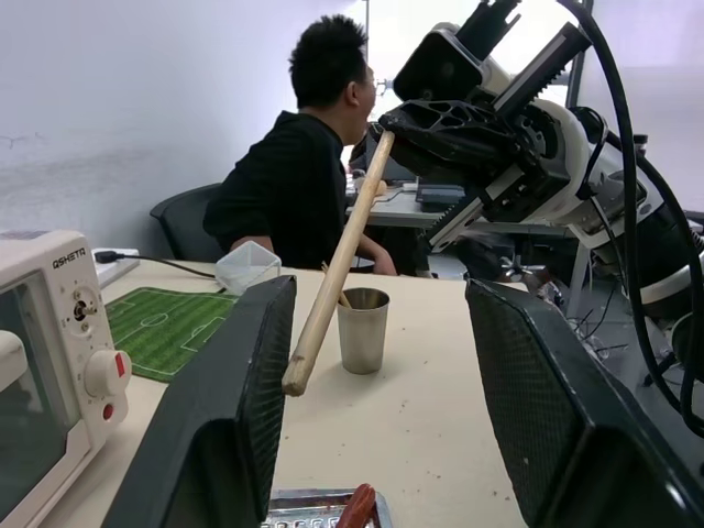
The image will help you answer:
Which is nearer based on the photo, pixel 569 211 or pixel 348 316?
pixel 569 211

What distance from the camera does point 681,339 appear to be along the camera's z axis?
306mm

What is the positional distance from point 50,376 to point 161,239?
2.448 feet

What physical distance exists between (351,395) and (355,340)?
0.061 metres

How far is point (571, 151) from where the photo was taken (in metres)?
0.221

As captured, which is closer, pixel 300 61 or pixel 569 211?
pixel 569 211

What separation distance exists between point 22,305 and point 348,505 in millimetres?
265

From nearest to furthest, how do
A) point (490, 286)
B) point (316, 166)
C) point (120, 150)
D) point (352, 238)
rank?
point (490, 286) → point (352, 238) → point (120, 150) → point (316, 166)

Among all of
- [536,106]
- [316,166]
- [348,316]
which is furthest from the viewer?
[316,166]

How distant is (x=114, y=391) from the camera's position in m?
0.348

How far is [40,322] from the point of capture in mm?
300

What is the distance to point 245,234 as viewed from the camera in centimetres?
96.4

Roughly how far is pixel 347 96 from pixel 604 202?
91.8 cm

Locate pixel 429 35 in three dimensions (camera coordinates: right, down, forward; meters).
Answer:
(0.045, -0.129, 0.242)

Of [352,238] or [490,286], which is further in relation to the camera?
[352,238]

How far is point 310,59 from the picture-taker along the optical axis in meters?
1.051

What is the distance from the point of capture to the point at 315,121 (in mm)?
1048

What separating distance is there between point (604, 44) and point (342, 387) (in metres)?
0.391

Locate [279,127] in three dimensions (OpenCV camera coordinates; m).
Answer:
(-0.167, -0.336, 1.048)

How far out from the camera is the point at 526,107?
21.7 cm

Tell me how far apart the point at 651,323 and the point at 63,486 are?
1.478 ft

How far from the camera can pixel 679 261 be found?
0.964 ft

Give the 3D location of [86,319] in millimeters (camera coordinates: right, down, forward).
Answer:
(-207, 42, 341)
